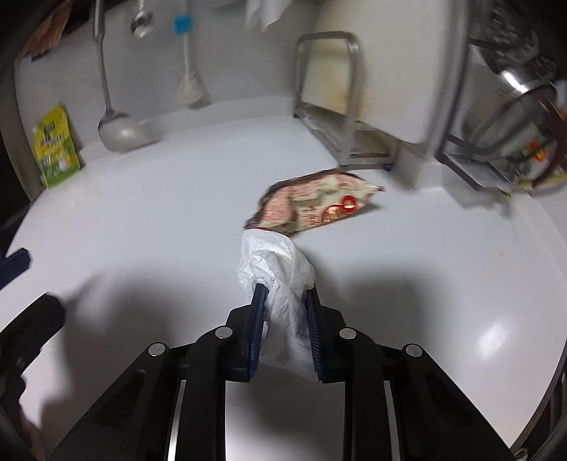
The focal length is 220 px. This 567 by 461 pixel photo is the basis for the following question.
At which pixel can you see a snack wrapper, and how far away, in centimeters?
(315, 206), 17.9 centimeters

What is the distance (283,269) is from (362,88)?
192mm

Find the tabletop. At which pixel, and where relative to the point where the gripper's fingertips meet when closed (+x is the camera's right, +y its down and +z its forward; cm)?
(160, 220), offset (-12.7, -5.9, 6.5)

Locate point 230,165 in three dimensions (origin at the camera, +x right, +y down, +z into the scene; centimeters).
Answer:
(-6.9, -9.8, 25.9)

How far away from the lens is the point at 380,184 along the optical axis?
0.775 feet

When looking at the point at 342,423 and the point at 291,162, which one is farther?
the point at 291,162

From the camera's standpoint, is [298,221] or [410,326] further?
[298,221]

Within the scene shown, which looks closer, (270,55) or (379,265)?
(379,265)

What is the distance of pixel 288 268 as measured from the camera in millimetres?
120

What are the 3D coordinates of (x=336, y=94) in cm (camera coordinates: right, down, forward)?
(6.4, -18.2, 21.8)

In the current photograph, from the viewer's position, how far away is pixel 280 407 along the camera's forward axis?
3.88 inches

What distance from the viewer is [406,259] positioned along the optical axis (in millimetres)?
167

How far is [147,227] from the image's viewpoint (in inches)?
7.42

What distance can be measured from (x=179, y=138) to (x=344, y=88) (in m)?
0.292

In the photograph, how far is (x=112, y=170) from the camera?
280 mm

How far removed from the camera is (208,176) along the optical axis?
0.243 metres

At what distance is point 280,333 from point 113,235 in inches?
8.06

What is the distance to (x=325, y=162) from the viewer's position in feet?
0.861

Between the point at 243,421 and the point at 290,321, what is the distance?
0.228ft
